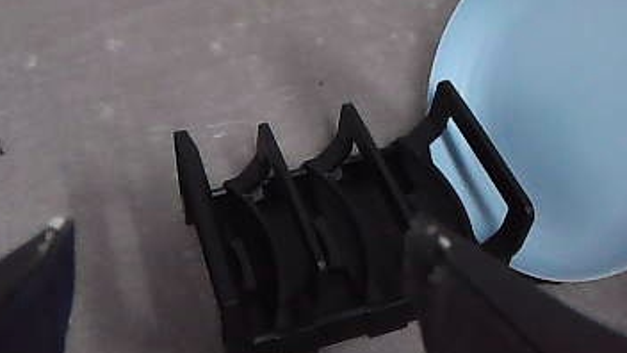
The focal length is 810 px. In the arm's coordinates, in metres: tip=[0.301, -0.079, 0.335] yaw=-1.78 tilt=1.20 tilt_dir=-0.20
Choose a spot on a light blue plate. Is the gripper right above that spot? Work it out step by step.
Light blue plate: pixel (583, 90)
Going straight down, the gripper lands: below the image
Error right in the image ≈ 0.193 m
Error up in the image ≈ 0.267 m
Image right, in the arm's axes = (cos(yaw), sin(yaw)) = (cos(-1.78), sin(-1.78)) = (-0.208, -0.978)
Image up, in the arm's axes = (-sin(yaw), cos(yaw)) = (0.978, -0.208)
Move = error right × image right + error up × image up = 0.193 × (-0.208, -0.978) + 0.267 × (0.978, -0.208) = (0.221, -0.244) m
Goal = tip + move = (0.301, -0.079) + (0.221, -0.244) = (0.522, -0.323) m
Length of the move = √(0.221² + (-0.244)²) = 0.329 m
Lined up (within 0.02 m)? 0.329 ≥ 0.02, so no
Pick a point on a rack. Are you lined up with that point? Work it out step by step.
Rack: pixel (307, 248)
Going straight down, the gripper lands: below the image
Error right in the image ≈ 0.028 m
Error up in the image ≈ 0.180 m
Image right, in the arm's axes = (cos(yaw), sin(yaw)) = (cos(-1.78), sin(-1.78)) = (-0.208, -0.978)
Image up, in the arm's axes = (-sin(yaw), cos(yaw)) = (0.978, -0.208)
Move = error right × image right + error up × image up = 0.028 × (-0.208, -0.978) + 0.180 × (0.978, -0.208) = (0.170, -0.065) m
Goal = tip + move = (0.301, -0.079) + (0.170, -0.065) = (0.471, -0.144) m
Length of the move = √(0.170² + (-0.065)²) = 0.182 m
Lined up (within 0.02 m)? 0.182 ≥ 0.02, so no
